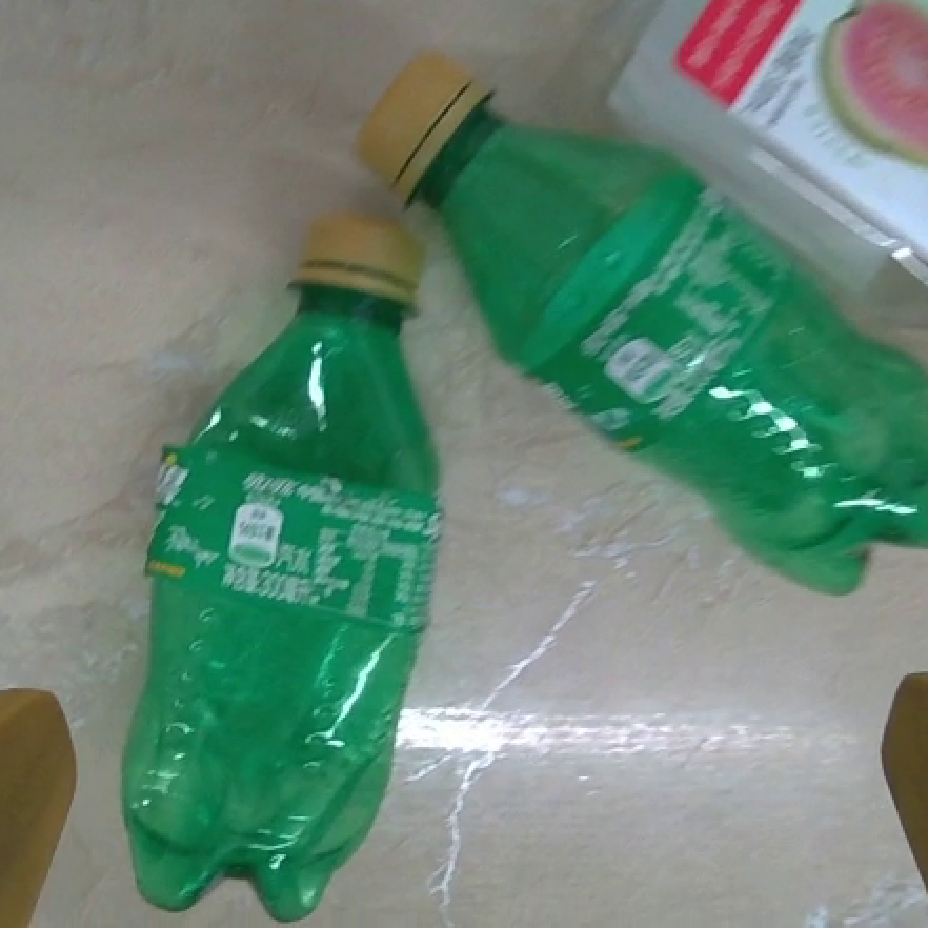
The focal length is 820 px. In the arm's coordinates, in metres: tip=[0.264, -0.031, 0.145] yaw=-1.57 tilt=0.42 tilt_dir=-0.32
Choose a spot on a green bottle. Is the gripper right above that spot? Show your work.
Green bottle: at (291, 550)
Spot straight below the gripper: (413, 548)
Gap right in the image: about -0.027 m
Gap up in the image: about -0.002 m
Image right, in the arm's axes = (cos(yaw), sin(yaw)) = (cos(-1.57), sin(-1.57)) = (0.001, -1.000)
Image up, in the arm's axes = (-sin(yaw), cos(yaw)) = (1.000, 0.001)
Move = gap right * image right + gap up * image up = -0.027 * (0.001, -1.000) + (-0.002) * (1.000, 0.001) = (-0.002, 0.027) m
Goal = tip + move = (0.264, -0.031) + (-0.002, 0.027) = (0.262, -0.004) m
Distance to move = sqrt((-0.002)^2 + 0.027^2) = 0.027 m
Lined up (within 0.02 m)? 0.027 >= 0.02, so no
